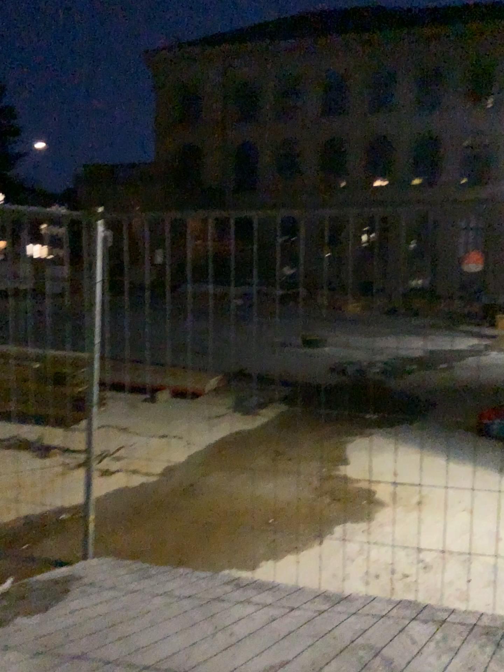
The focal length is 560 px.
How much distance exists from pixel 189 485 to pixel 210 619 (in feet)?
7.23

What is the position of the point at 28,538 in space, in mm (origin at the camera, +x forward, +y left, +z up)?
(3326, 1321, -1246)

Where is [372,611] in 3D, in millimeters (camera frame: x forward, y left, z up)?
(2287, -498, -1158)

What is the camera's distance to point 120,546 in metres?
3.41

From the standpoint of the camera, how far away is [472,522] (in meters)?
3.78

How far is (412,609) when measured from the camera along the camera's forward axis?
7.56 feet

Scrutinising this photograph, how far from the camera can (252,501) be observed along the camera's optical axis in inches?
161

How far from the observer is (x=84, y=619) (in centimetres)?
227

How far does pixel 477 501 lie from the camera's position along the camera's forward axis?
4.10 metres

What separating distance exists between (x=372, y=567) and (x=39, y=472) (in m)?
2.67

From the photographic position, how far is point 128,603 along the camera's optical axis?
237 cm

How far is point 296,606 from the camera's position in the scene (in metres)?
2.34

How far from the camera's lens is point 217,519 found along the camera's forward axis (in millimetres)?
3781

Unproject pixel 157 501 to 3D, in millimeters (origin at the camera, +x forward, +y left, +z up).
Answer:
(4129, 690, -1276)
